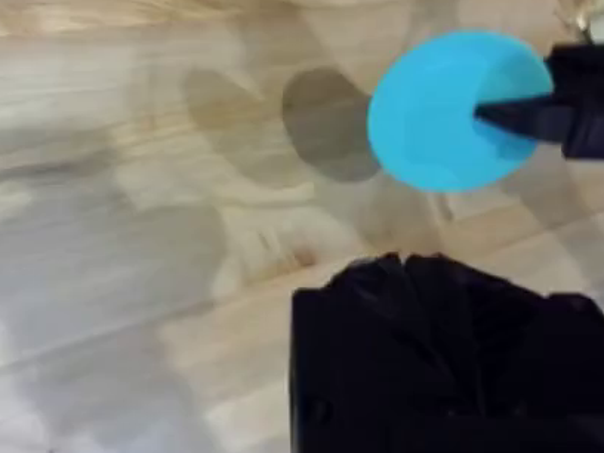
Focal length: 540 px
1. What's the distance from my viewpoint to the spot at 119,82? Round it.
41 centimeters.
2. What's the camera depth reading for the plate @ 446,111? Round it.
35 centimeters.
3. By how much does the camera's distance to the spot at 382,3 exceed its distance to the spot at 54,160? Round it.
13 centimeters.
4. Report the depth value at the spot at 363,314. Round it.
16 centimeters.
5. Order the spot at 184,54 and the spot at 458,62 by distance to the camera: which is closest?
The spot at 458,62.
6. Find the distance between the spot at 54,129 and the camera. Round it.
39 centimeters.
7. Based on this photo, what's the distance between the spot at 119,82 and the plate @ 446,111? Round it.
24 centimeters.
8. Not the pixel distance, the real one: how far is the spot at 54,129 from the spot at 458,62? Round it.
29 centimeters.
